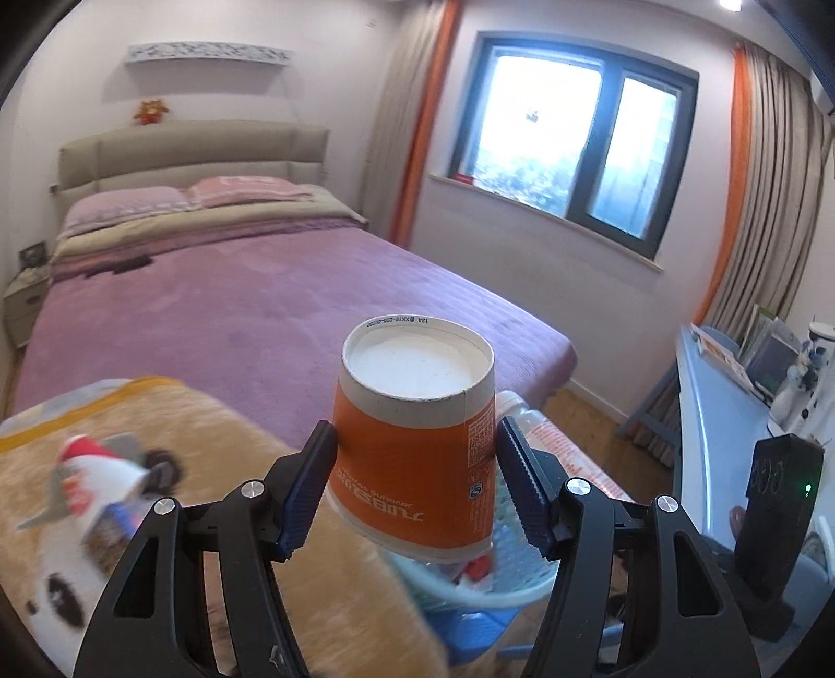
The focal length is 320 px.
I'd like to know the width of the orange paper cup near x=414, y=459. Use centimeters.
Probably around 5.4 centimeters.
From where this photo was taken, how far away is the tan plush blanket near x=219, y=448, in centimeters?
23.9 centimeters or so.
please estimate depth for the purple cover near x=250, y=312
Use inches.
31.1 inches, roughly.
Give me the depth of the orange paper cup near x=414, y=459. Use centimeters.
I'd estimate 9.6 centimeters.
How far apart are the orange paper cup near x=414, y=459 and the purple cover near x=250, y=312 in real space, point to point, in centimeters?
The distance is about 84.0 centimeters.
